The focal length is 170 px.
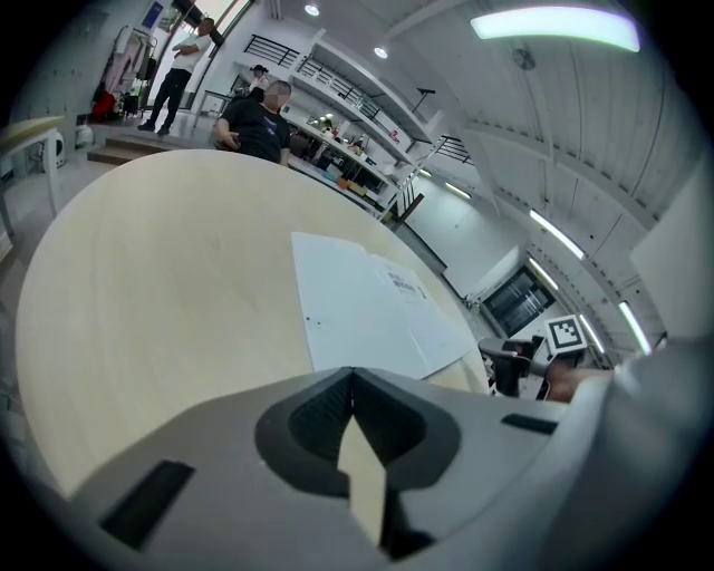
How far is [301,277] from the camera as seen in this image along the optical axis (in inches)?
8.32

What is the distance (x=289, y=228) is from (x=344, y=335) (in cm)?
20.7

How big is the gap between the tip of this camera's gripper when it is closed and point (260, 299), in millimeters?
119

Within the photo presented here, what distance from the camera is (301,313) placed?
0.174 m

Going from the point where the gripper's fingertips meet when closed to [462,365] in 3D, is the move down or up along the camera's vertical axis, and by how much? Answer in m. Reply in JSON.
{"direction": "down", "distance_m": 0.114}

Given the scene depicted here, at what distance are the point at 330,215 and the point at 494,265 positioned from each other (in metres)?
5.338

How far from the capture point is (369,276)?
1.023 ft

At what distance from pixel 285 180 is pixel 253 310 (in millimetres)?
485

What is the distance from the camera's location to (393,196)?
239.7cm

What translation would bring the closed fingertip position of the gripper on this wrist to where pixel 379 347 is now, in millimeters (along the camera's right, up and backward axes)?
(23, -22, -89)

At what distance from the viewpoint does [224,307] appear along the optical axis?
0.418 feet

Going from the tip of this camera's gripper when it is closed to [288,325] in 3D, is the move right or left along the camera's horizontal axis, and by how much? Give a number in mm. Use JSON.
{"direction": "left", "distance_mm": 72}

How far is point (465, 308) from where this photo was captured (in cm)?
457.5

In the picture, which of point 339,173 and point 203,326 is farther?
point 339,173

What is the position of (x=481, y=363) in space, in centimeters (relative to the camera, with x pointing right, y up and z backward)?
(35.0, -21.2, -37.6)

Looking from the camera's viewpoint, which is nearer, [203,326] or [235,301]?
[203,326]

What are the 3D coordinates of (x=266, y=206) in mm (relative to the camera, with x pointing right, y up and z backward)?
(-166, 150, -279)

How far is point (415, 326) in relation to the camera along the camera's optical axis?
0.279m

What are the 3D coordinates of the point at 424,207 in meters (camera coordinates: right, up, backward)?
(2.634, 2.960, -5.743)

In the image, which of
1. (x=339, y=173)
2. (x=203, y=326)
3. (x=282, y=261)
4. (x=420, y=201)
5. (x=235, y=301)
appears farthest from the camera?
(x=420, y=201)

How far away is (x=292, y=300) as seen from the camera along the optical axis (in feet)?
0.585

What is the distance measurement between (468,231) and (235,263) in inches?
237.03

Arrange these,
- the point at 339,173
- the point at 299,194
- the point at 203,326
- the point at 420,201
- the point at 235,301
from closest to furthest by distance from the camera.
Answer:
1. the point at 203,326
2. the point at 235,301
3. the point at 299,194
4. the point at 339,173
5. the point at 420,201

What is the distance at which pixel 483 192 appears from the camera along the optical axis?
382.7 cm

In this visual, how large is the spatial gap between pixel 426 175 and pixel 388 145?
17.137 feet

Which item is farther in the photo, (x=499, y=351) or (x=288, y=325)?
(x=499, y=351)

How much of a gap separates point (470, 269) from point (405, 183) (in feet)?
12.110
